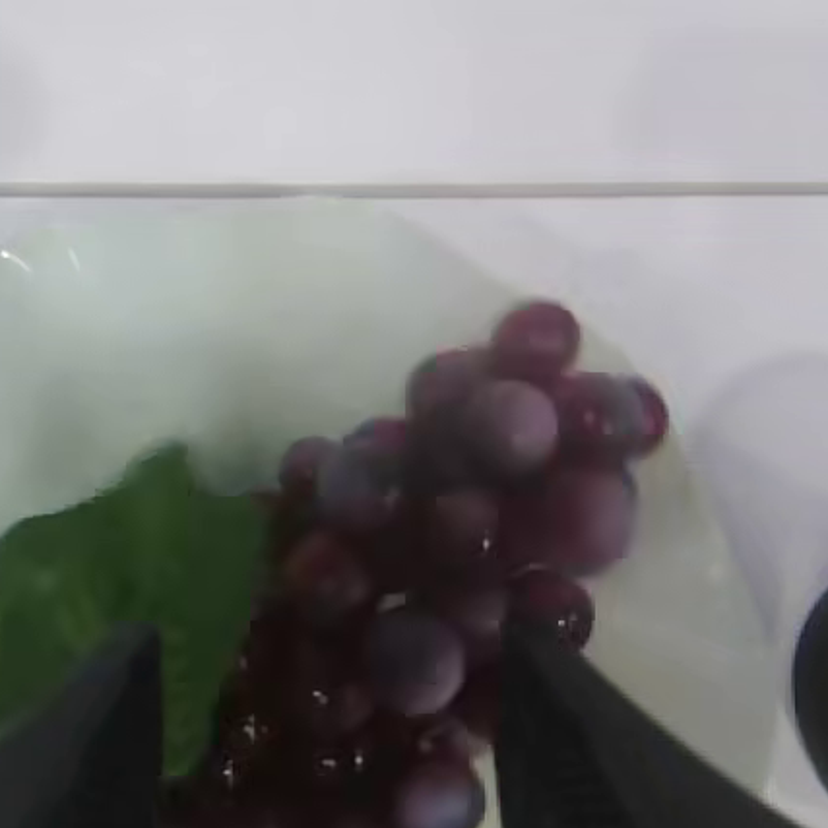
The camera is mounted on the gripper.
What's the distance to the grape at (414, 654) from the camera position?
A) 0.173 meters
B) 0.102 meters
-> A)
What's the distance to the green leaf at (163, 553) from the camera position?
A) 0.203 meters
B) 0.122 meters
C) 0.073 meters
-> A)
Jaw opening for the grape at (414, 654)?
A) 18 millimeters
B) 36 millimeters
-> A)
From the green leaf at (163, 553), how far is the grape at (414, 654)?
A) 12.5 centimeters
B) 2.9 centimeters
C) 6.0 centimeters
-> C)
